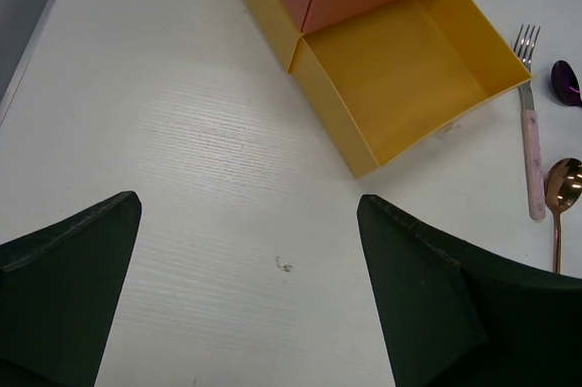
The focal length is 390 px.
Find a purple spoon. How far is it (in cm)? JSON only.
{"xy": [564, 82], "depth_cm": 41.0}
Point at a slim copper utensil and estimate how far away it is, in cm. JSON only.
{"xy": [566, 175], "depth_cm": 37.4}
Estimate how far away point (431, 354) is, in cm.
8.6
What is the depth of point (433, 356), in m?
0.09
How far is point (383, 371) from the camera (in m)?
0.33
